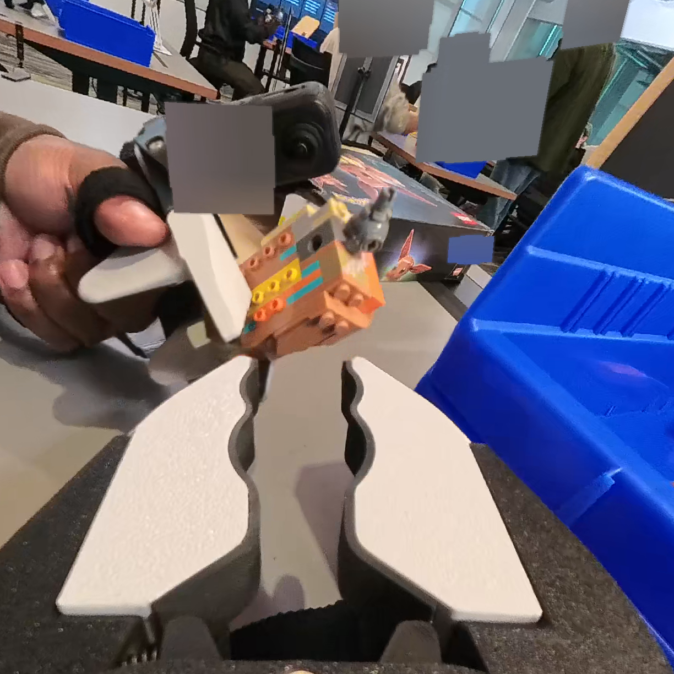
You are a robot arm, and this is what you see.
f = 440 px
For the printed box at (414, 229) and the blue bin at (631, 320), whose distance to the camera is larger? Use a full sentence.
In terms of distance to the camera, between the printed box at (414, 229) and the blue bin at (631, 320) the larger belongs to the printed box.
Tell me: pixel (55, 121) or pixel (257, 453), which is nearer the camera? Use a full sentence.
Between pixel (55, 121) and pixel (257, 453), the one closer to the camera is pixel (257, 453).
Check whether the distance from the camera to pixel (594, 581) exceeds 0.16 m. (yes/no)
No.
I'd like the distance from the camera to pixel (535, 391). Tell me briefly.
In camera coordinates, pixel (535, 391) has a depth of 0.13 m.
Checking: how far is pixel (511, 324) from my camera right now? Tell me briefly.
The camera's distance to pixel (511, 324) comes out to 0.16 m.
